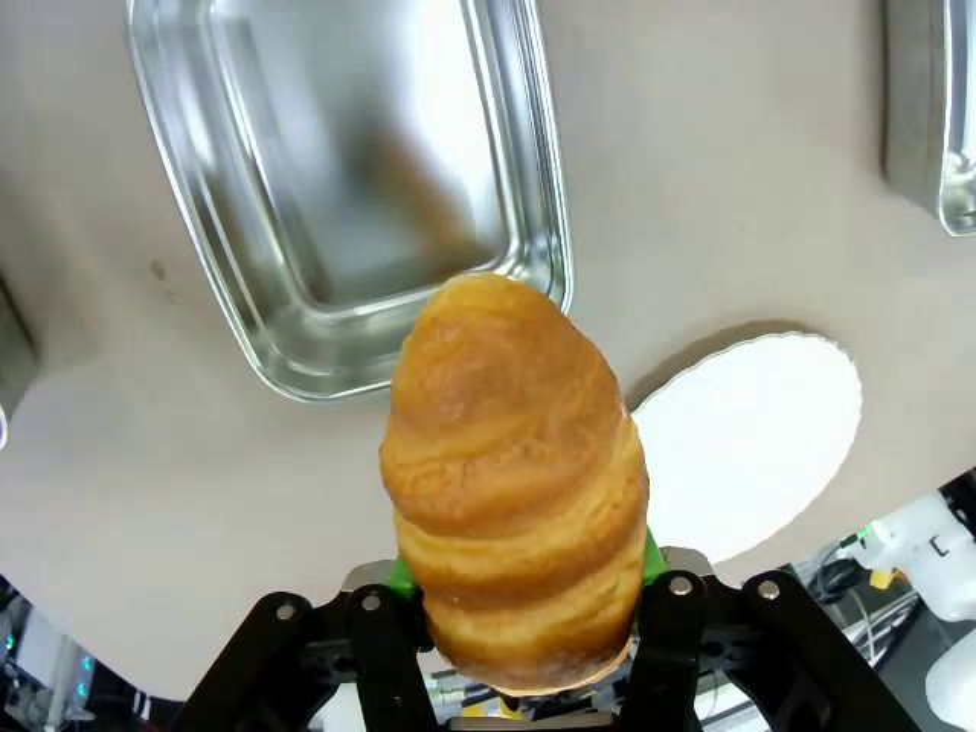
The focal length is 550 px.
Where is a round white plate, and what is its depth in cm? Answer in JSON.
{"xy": [748, 433], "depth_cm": 33.9}
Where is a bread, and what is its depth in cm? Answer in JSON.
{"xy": [513, 471], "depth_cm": 8.9}
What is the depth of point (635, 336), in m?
0.290
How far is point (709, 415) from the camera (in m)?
0.319
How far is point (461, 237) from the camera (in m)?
0.239
